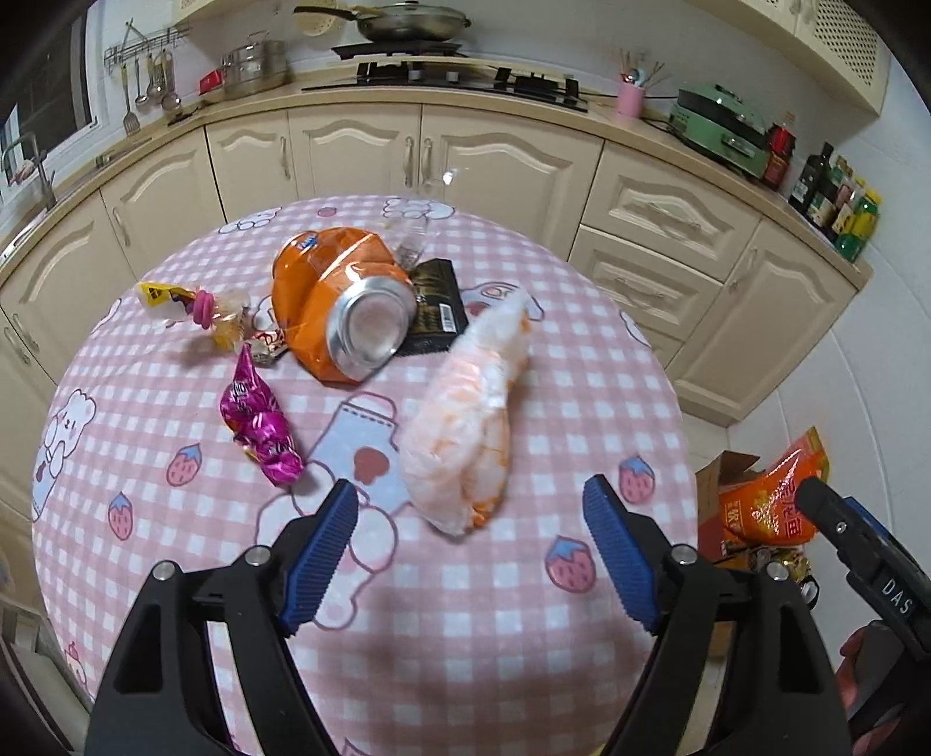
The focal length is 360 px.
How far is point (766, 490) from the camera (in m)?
0.67
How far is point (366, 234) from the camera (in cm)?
22.0
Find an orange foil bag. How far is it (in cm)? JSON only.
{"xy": [757, 510], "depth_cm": 67.3}
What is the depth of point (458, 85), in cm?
60.7
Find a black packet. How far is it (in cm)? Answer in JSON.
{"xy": [441, 321], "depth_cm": 24.1}
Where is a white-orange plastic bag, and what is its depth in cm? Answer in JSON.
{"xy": [454, 447], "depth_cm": 14.5}
